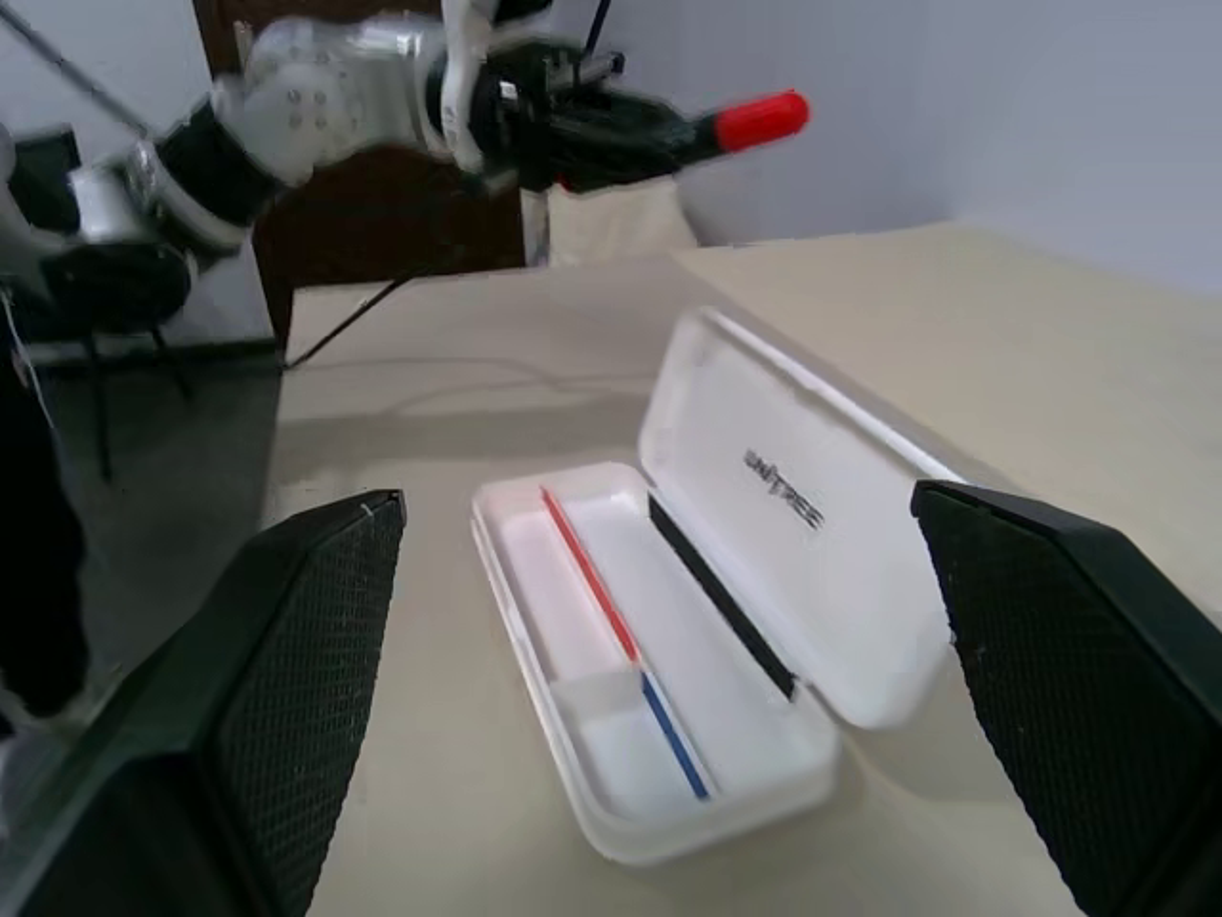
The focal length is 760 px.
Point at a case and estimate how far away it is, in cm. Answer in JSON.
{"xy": [760, 562], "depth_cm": 28.6}
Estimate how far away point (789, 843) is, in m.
0.223
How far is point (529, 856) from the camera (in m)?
0.220
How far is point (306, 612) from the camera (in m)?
0.070
